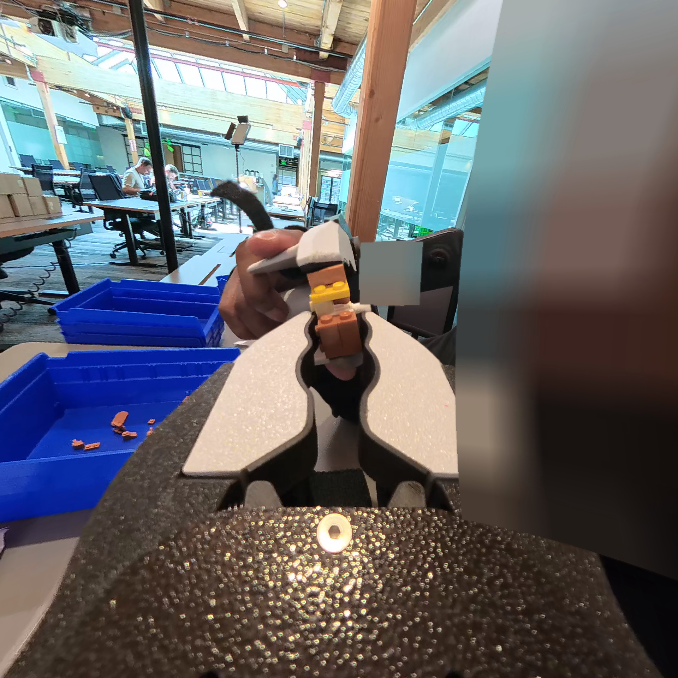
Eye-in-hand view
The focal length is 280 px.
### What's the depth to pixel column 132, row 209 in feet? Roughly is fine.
roughly 11 ft

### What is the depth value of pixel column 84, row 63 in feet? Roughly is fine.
roughly 16 ft

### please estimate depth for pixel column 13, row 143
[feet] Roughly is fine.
roughly 16 ft

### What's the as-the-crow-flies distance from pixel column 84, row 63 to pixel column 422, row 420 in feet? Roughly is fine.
roughly 26 ft

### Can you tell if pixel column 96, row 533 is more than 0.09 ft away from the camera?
yes

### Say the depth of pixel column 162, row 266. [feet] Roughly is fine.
roughly 12 ft

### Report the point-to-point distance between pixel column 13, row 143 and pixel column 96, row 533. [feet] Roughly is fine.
roughly 27 ft

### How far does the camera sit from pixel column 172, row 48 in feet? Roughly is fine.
roughly 14 ft

